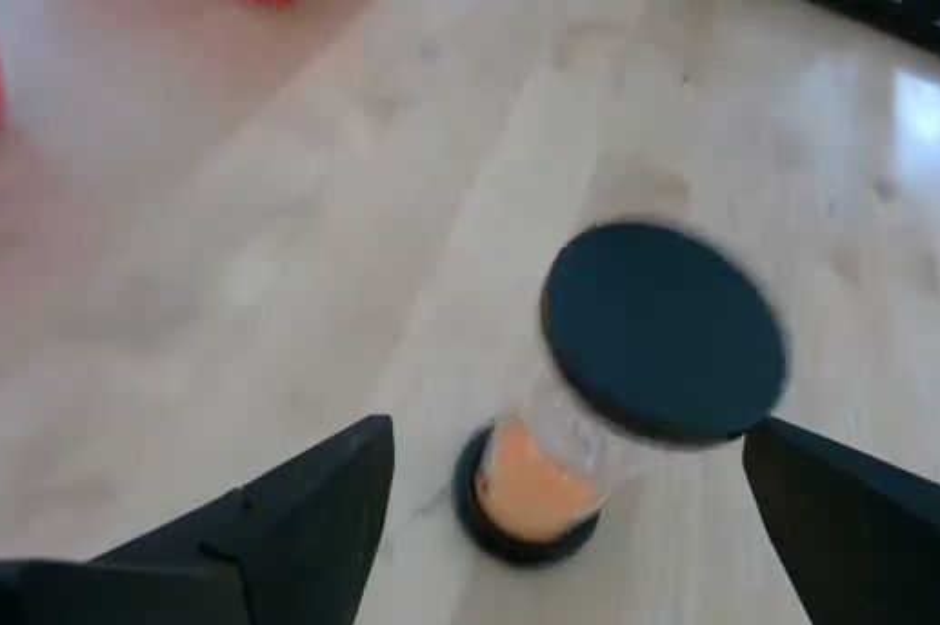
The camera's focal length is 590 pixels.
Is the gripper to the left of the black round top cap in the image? Yes.
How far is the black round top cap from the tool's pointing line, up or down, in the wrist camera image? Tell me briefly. Estimate: 2.2 centimeters up.
